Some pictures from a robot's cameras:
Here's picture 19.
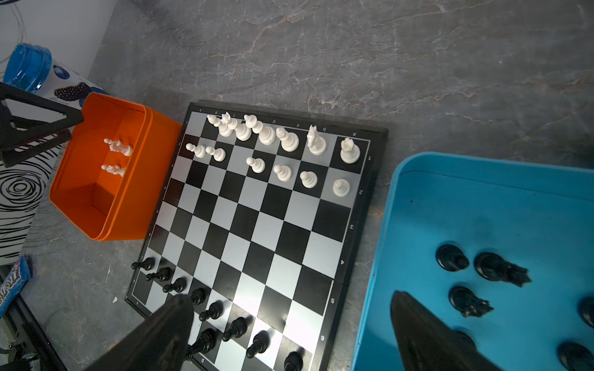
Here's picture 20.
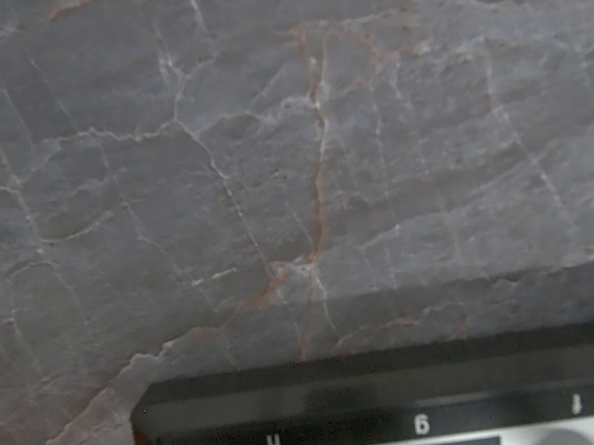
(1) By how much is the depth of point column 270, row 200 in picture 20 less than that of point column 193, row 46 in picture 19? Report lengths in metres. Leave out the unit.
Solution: 0.243
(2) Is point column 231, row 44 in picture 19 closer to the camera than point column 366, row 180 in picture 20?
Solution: No
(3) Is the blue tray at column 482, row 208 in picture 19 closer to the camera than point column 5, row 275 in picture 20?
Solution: No
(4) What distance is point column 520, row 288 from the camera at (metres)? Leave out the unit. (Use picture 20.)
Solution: 0.114
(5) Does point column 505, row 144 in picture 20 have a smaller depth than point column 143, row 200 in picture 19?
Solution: Yes
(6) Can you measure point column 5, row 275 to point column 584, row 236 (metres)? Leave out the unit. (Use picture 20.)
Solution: 0.136
